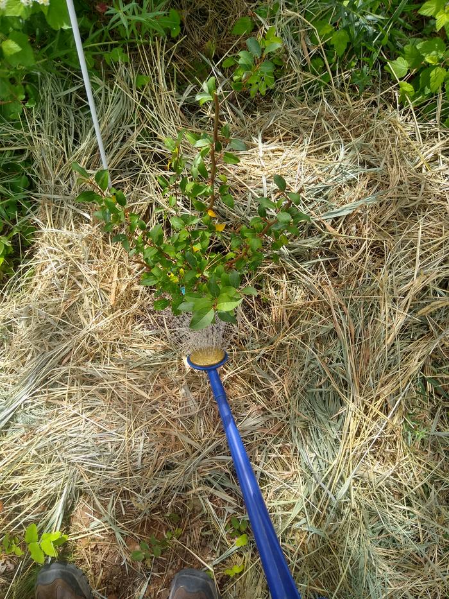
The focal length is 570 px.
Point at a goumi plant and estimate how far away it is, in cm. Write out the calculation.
Position in the image: (201, 232)
Endpoints: (203, 83), (226, 320)
Span in pixels = √((226 − 203)² + (320 − 83)²) = 238 px
Physical span ≈ 44.6 cm
Distance = focal length × physical span ÷ span in pixels = 570 × 44.6 ÷ 238 = 106.8 cm
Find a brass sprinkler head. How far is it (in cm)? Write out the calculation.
Position in the image: (206, 357)
Endpoints: (188, 359), (225, 354)
Span in pixels = √((225 − 188)² + (359 − 354)²) = 37 px
Physical span ≈ 7.5 cm
Distance = focal length × physical span ÷ span in pixels = 570 × 7.5 ÷ 37 = 115.5 cm
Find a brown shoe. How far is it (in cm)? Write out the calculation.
Position in the image: (61, 583)
Endpoints: (36, 580), (88, 585)
Span in pixels = √((88 − 36)² + (585 − 580)²) = 52 px
Physical span ≈ 10.5 cm
Distance = focal length × physical span ÷ span in pixels = 570 × 10.5 ÷ 52 = 115.1 cm
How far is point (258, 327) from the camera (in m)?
1.231
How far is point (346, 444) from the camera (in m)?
1.141
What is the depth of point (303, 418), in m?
1.179
